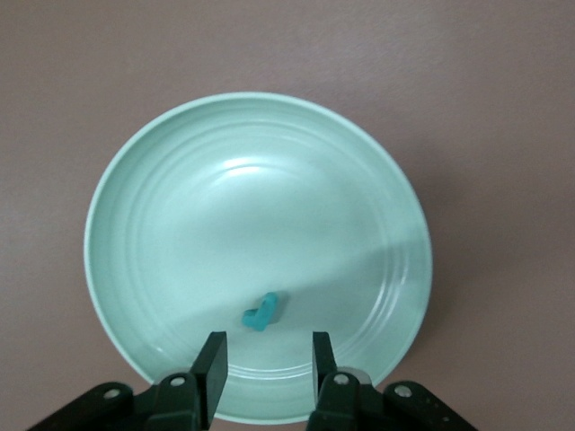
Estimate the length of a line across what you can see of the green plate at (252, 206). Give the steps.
True span ≈ 19.5 cm
Opposite edges: (103, 174), (414, 338)
Span in the image = √((414 - 103)² + (338 - 174)²) = 352 px
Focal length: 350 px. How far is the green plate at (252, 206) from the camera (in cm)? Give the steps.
Depth = focal length × true span / span in the image = 350 × 19.5 / 352 = 19.4 cm
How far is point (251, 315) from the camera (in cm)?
21.7
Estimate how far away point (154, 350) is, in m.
0.219
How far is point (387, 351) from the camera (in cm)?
20.5
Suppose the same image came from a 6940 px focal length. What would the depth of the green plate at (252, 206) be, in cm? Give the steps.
Depth = focal length × true span / span in the image = 6940 × 19.5 / 352 = 384.5 cm
